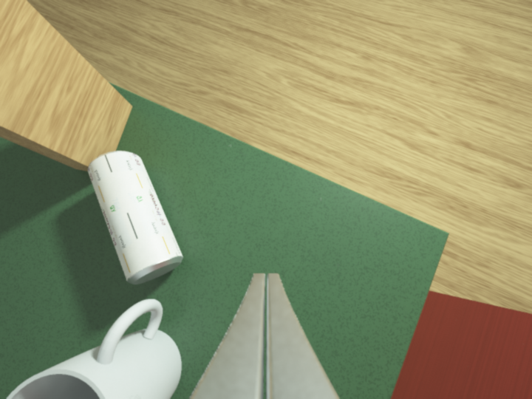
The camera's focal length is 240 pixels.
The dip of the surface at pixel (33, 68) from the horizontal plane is 90°.
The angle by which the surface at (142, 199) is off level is 50°.
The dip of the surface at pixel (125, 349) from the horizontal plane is 88°.
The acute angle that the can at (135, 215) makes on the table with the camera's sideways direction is 62°.
